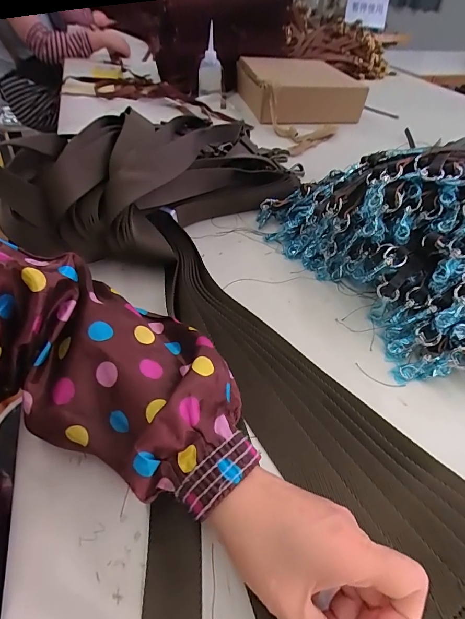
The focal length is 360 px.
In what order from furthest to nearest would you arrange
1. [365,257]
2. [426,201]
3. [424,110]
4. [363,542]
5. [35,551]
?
[424,110] > [365,257] > [426,201] > [35,551] > [363,542]

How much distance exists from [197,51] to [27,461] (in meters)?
0.953

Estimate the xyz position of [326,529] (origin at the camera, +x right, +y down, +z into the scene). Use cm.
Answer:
(5.1, 12.0, 19.4)

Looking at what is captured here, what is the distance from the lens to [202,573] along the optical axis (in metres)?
0.230

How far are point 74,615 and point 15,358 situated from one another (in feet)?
0.532

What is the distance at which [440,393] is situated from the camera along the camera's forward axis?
13.38 inches

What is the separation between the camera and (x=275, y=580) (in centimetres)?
19.2

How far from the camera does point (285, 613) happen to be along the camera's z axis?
0.190m

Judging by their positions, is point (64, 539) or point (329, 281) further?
point (329, 281)

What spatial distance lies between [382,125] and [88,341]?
3.054ft

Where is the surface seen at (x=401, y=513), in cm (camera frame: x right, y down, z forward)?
(11.9, 14.4, 25.0)

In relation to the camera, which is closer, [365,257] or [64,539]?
[64,539]

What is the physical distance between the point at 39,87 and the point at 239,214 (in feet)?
4.353

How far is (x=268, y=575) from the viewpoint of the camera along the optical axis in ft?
0.631

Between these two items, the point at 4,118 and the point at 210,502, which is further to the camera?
the point at 4,118

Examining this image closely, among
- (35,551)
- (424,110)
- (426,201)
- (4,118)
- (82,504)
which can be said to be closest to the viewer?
(35,551)

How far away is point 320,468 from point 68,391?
0.636 ft

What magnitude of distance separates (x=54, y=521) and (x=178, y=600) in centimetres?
9.8

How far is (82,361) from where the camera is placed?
244 millimetres

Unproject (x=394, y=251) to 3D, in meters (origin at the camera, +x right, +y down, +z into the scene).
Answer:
(0.173, -0.062, 0.380)

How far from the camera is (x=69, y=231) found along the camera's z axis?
0.385m

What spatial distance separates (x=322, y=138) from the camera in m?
0.773

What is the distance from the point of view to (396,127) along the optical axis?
895 millimetres
